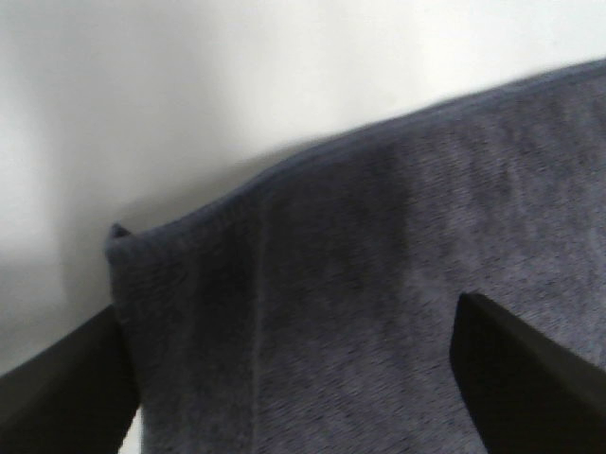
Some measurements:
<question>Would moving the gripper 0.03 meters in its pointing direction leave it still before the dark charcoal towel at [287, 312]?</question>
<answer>no</answer>
